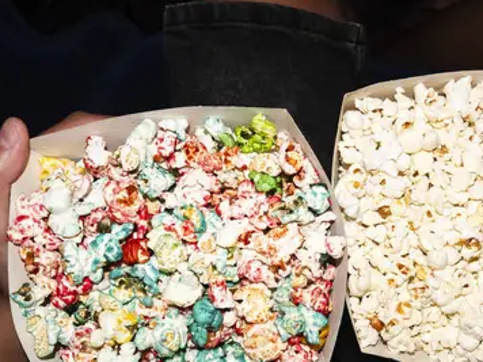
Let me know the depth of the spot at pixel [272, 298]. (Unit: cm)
51.7cm
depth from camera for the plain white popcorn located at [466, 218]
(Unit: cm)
51.8cm
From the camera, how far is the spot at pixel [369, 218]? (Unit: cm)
52.6cm
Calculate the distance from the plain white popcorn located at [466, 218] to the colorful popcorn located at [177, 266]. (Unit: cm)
15.2cm
